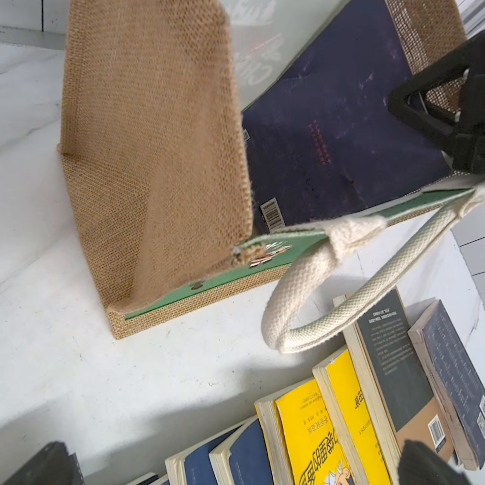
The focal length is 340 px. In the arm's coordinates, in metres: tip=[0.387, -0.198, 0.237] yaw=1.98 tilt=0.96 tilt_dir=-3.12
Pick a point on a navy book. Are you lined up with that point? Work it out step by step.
Navy book: at (336, 157)
Going straight down, the gripper lands at: (99, 430)
Error right in the picture ≈ 0.154 m
Error up in the picture ≈ 0.214 m
Picture right, in the arm's axes = (cos(yaw), sin(yaw)) = (cos(1.98), sin(1.98)) = (-0.398, 0.917)
Picture up, in the arm's axes = (-sin(yaw), cos(yaw)) = (-0.917, -0.398)
Move = error right × picture right + error up × picture up = 0.154 × (-0.398, 0.917) + 0.214 × (-0.917, -0.398) = (-0.258, 0.056) m
Goal = tip + move = (0.387, -0.198) + (-0.258, 0.056) = (0.129, -0.142) m
Length of the move = √((-0.258)² + 0.056²) = 0.264 m
Lined up (within 0.02 m)? 0.264 ≥ 0.02, so no
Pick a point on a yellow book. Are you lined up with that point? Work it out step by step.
Yellow book: at (336, 376)
Going straight down, the gripper lands at: (99, 430)
Error right in the picture ≈ 0.224 m
Error up in the picture ≈ 0.047 m
Picture right, in the arm's axes = (cos(yaw), sin(yaw)) = (cos(1.98), sin(1.98)) = (-0.398, 0.917)
Picture up, in the arm's axes = (-sin(yaw), cos(yaw)) = (-0.917, -0.398)
Move = error right × picture right + error up × picture up = 0.224 × (-0.398, 0.917) + 0.047 × (-0.917, -0.398) = (-0.132, 0.187) m
Goal = tip + move = (0.387, -0.198) + (-0.132, 0.187) = (0.255, -0.011) m
Length of the move = √((-0.132)² + 0.187²) = 0.229 m
Lined up (within 0.02 m)? 0.229 ≥ 0.02, so no
